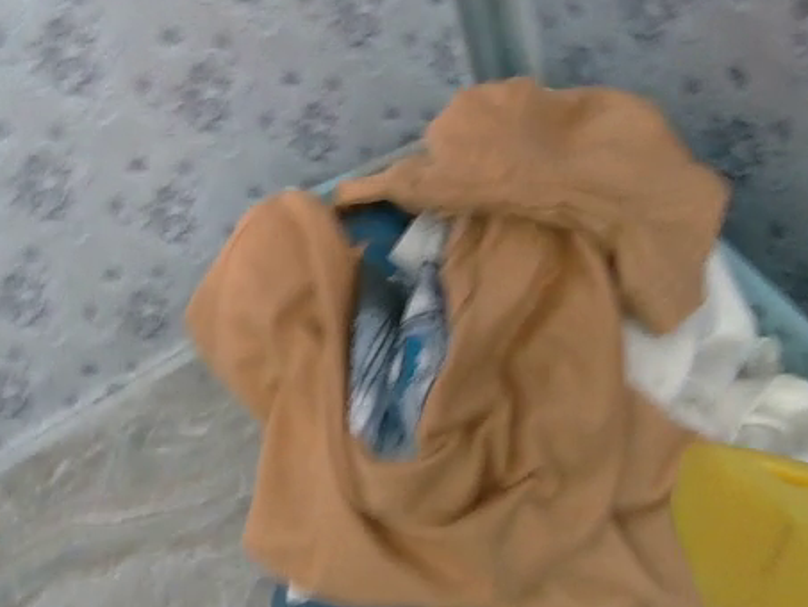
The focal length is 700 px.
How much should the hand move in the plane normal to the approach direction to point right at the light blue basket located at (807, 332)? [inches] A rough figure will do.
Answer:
right: 8, down: 4
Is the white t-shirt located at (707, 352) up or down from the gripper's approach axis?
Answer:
down
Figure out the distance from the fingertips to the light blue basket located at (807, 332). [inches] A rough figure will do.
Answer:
11
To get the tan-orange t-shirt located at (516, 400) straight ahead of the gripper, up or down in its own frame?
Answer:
down
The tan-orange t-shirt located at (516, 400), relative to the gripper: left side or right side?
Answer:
right
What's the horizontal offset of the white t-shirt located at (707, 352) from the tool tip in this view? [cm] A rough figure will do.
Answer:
right: 15
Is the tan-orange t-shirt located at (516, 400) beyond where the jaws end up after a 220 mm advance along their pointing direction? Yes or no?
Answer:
no
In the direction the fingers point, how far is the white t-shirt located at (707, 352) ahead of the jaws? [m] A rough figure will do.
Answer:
0.16
